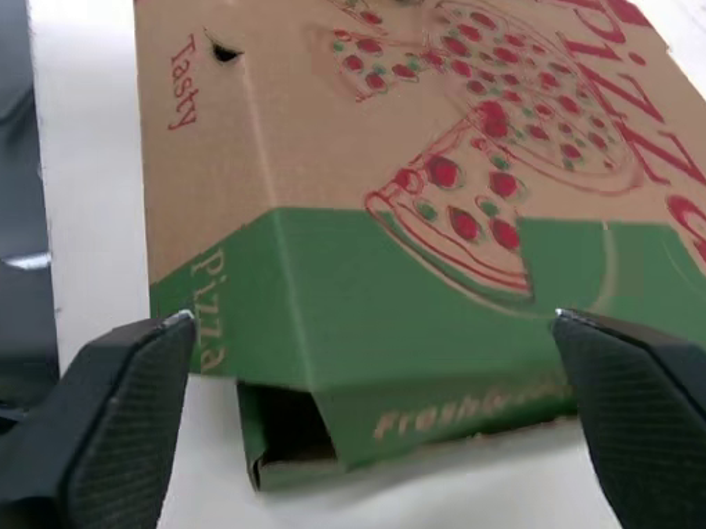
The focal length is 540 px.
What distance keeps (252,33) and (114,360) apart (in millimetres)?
114

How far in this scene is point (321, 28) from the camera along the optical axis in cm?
16.8

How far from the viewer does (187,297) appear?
5.12 inches

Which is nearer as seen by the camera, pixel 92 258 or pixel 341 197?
pixel 341 197

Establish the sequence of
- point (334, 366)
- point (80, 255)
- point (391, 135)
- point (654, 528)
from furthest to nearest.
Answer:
point (80, 255)
point (391, 135)
point (334, 366)
point (654, 528)

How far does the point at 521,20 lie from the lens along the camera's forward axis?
8.90 inches

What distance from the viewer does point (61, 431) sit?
0.059 m

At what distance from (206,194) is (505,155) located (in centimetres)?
9.1

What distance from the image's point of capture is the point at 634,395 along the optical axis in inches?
3.06

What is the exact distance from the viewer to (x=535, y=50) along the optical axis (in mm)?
217

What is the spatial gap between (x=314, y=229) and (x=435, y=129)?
2.35 inches

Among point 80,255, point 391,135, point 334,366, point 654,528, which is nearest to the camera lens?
point 654,528

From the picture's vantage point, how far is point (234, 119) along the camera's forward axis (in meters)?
0.139

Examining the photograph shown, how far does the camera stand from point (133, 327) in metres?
0.088

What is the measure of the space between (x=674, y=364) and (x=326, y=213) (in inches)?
3.04

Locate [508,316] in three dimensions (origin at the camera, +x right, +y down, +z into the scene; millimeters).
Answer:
(38, 13, 133)

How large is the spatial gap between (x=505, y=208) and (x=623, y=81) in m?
0.124

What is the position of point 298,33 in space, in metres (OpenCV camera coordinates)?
(-0.016, -0.068, 0.161)

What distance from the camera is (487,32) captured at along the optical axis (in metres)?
0.208

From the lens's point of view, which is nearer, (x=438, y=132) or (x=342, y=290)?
(x=342, y=290)

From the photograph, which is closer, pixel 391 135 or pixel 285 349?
pixel 285 349

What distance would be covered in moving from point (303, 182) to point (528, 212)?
68 millimetres

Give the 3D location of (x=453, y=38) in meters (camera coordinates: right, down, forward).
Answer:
(0.035, -0.080, 0.195)
